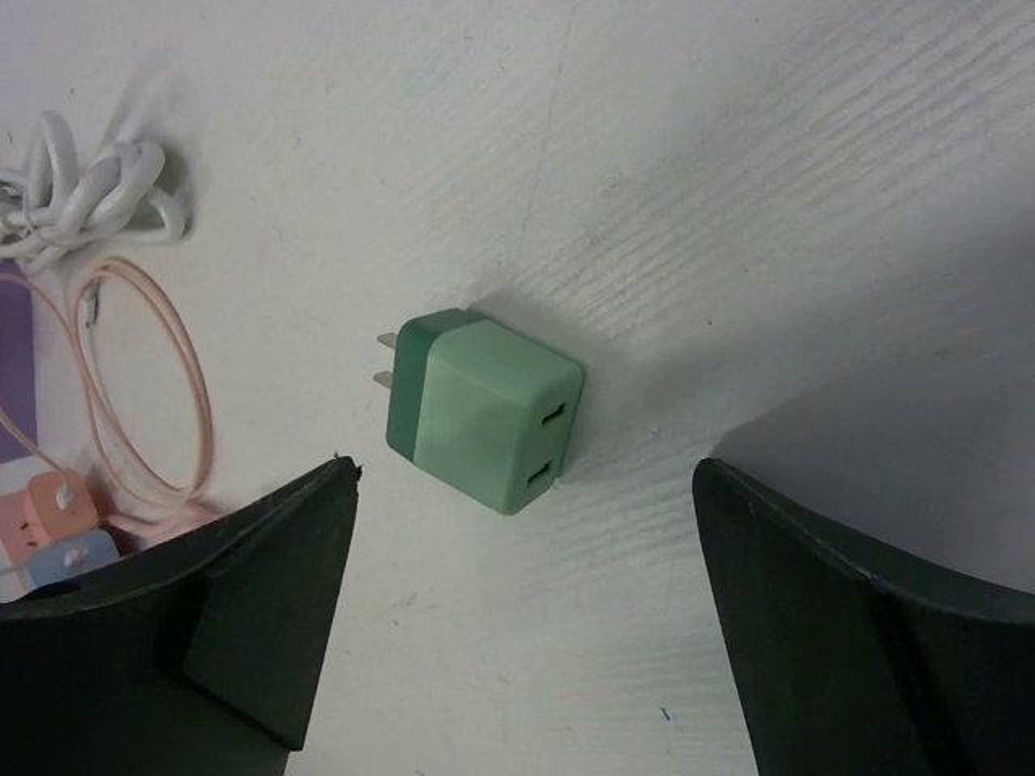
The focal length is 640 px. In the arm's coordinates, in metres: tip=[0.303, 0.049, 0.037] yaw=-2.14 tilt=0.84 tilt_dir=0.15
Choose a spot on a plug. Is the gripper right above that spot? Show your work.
Plug: pixel (482, 404)
Going straight down, the gripper lands at: (555, 458)
Gap right in the picture ≈ -0.013 m
Gap up in the picture ≈ 0.014 m
Picture right, in the arm's axes = (cos(yaw), sin(yaw)) = (cos(-2.14), sin(-2.14)) = (-0.539, -0.842)
Picture up, in the arm's axes = (-sin(yaw), cos(yaw)) = (0.842, -0.539)
Move = gap right * picture right + gap up * picture up = -0.013 * (-0.539, -0.842) + 0.014 * (0.842, -0.539) = (0.019, 0.003) m
New position = tip + move = (0.303, 0.049) + (0.019, 0.003) = (0.322, 0.052) m
Length of the move = sqrt(0.019^2 + 0.003^2) = 0.019 m
Lined up (within 0.02 m)? 0.019 < 0.02, so yes
